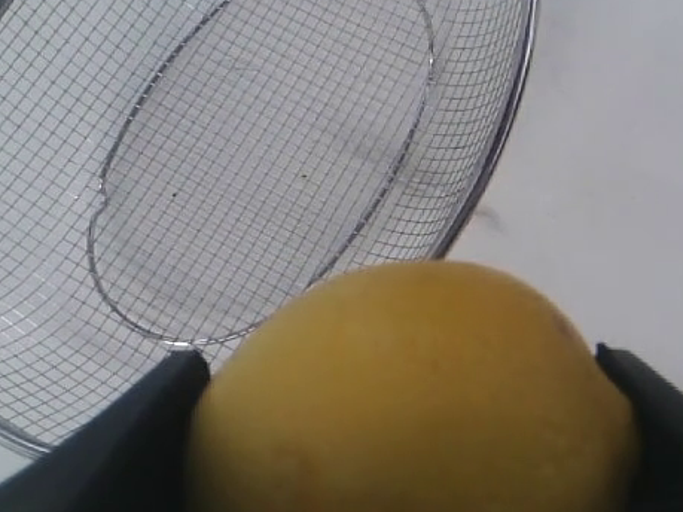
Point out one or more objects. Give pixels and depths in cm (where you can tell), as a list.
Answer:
- wire mesh basket [8,285]
- yellow lemon [408,435]: 8.4 cm

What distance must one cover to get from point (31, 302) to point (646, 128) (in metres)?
0.287

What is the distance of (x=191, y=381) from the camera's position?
0.106 meters

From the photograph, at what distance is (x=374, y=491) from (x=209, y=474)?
2.3 centimetres

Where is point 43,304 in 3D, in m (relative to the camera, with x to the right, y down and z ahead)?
(-0.129, 0.020, 0.333)

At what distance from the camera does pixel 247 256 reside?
34.0 centimetres

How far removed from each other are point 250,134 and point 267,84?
1.07 inches

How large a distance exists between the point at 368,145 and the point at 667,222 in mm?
141

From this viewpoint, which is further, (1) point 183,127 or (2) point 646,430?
(1) point 183,127

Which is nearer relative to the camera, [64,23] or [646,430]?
[646,430]

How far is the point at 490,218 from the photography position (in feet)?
1.093

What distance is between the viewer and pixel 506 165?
1.108ft

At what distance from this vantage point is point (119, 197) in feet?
1.155

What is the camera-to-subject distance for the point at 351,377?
0.284 ft

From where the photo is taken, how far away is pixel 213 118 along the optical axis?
0.357 meters

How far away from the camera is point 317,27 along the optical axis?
14.19 inches

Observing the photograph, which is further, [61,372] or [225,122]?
[225,122]

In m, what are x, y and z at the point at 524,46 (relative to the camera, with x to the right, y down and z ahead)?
(0.073, -0.083, 0.284)
